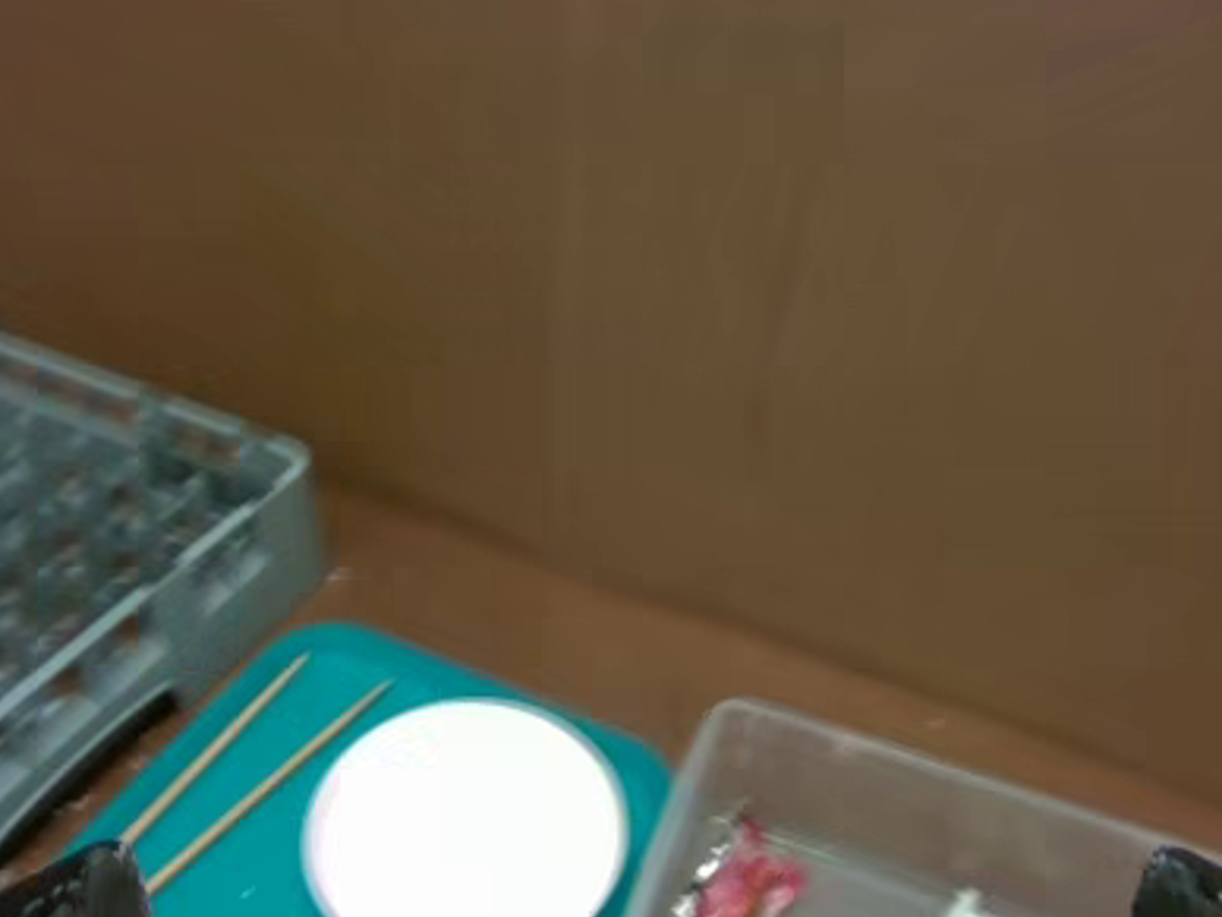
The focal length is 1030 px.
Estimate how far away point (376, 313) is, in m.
0.756
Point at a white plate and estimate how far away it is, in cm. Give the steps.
Position in the image: (464, 842)
Edges: (303, 838), (625, 838)
Span in the image = 625 − 303 = 322 px
Physical span ≈ 18.8 cm
Distance = focal length × physical span ÷ span in the image = 1030 × 18.8 ÷ 322 = 60.1 cm
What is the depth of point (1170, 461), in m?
0.585
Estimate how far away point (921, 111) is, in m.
0.530
